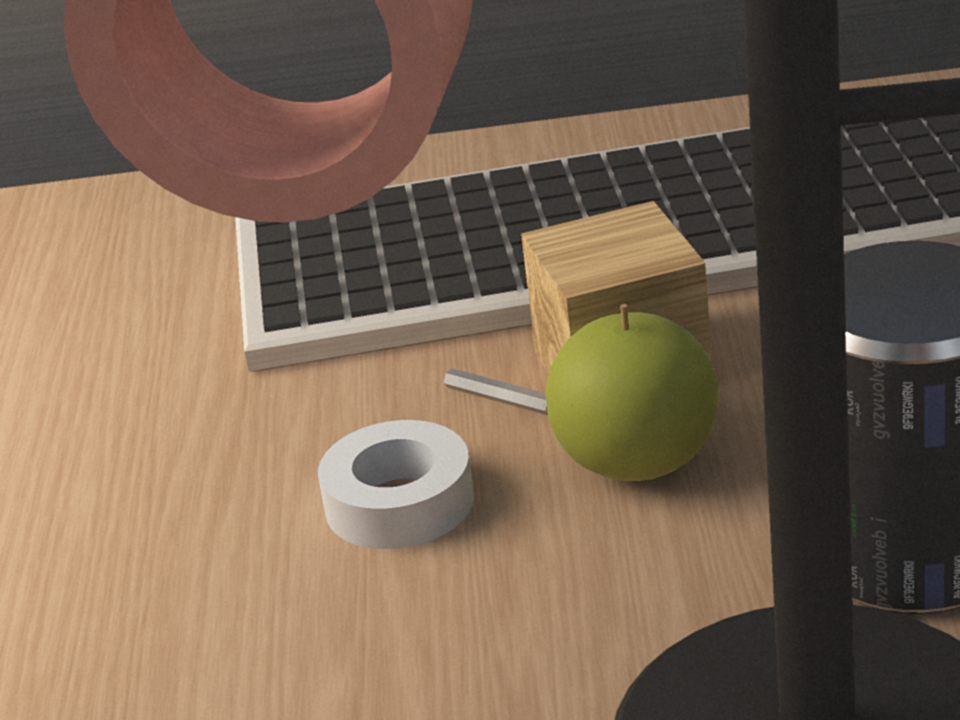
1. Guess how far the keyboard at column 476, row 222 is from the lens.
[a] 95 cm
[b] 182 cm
[a]
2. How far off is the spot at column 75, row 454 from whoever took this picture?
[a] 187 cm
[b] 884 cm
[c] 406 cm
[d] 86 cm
[d]
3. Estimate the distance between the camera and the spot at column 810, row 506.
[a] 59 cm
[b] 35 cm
[a]
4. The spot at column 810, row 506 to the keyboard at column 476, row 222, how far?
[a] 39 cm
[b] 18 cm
[a]
